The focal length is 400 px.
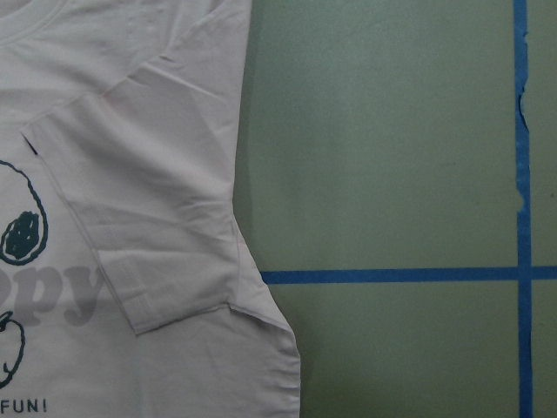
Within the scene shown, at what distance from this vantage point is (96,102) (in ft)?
0.979

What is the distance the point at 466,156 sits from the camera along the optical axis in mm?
295

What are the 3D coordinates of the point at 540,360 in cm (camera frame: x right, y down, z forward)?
(19.0, 11.1, 29.3)

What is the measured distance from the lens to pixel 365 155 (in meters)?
0.296

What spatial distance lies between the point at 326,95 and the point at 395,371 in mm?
209

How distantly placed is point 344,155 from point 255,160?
66 mm

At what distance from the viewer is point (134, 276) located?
29.4 centimetres

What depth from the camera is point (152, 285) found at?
292mm

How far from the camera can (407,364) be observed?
0.295 meters

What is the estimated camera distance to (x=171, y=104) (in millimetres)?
298

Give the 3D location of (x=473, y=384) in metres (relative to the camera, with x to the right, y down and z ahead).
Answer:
(0.142, 0.129, 0.294)

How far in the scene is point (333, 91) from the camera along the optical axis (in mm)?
297

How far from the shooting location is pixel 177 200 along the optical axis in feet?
0.960

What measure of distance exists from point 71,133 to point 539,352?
0.379 metres

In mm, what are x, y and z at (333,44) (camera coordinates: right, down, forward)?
(40, -120, 298)

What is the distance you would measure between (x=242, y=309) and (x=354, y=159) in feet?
0.447

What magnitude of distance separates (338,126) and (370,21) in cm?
8.2

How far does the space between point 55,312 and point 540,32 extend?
0.412 meters
